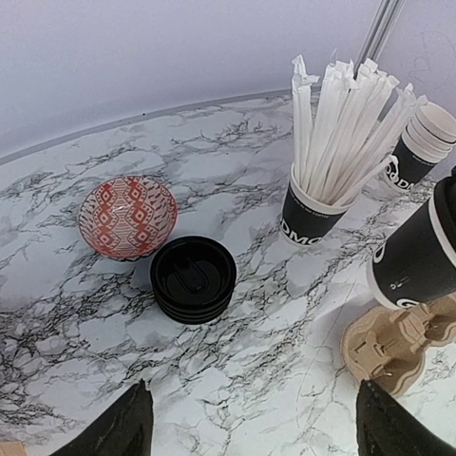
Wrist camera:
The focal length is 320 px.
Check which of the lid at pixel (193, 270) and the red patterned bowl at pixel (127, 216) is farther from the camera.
The red patterned bowl
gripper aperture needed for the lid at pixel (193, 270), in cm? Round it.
About 9 centimeters
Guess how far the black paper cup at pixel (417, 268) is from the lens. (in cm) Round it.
About 22 centimeters
